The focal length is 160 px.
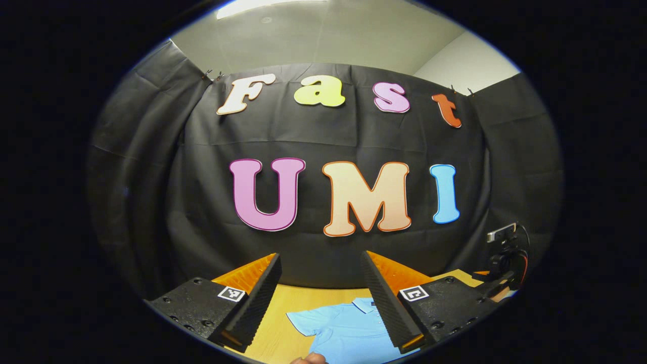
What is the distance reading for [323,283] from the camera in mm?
552

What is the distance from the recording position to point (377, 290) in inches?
3.33

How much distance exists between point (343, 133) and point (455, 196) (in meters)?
0.584

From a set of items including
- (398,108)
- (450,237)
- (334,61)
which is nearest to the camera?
(450,237)

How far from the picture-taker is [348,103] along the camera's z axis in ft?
2.149

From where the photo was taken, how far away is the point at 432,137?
592 millimetres

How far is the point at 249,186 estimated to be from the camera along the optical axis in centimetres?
58.0

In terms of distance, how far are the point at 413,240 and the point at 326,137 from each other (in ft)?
1.921

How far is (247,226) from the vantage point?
56.7cm

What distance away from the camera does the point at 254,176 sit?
585 mm

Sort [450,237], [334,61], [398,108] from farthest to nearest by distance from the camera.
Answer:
[334,61] → [398,108] → [450,237]

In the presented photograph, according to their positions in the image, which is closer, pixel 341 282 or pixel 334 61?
pixel 341 282

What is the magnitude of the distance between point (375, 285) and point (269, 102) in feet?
2.769

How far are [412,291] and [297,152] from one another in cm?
60.1

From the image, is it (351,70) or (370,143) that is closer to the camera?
(370,143)

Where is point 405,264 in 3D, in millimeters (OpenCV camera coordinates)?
(339, 378, 527)

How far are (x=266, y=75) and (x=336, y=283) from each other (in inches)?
50.50

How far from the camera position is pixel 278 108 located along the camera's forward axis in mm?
659

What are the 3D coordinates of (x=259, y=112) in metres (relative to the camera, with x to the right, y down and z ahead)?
(-0.304, -0.383, 0.657)

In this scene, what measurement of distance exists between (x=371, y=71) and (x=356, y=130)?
1.726ft

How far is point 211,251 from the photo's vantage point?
1.798 ft

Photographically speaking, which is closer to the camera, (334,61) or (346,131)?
(346,131)

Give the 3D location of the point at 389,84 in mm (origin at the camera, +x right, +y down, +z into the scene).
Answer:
(363, -624, 674)
